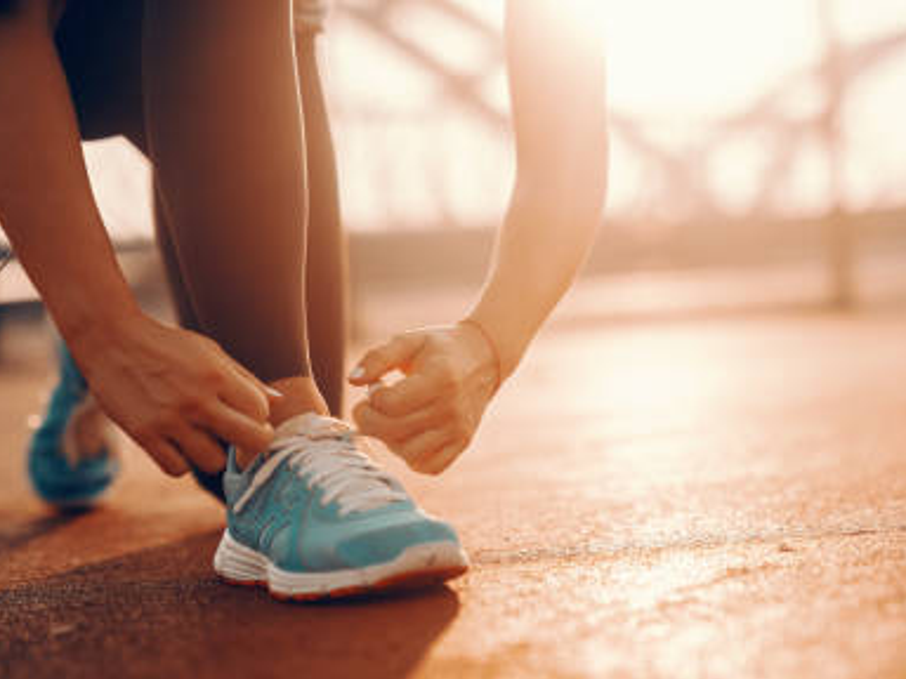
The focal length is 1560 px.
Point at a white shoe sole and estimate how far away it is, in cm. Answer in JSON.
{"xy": [340, 581], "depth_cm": 116.8}
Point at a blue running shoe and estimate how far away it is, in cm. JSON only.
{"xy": [326, 522], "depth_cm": 118.9}
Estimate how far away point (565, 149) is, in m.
1.361
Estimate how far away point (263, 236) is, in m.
1.307
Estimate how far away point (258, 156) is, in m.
1.303
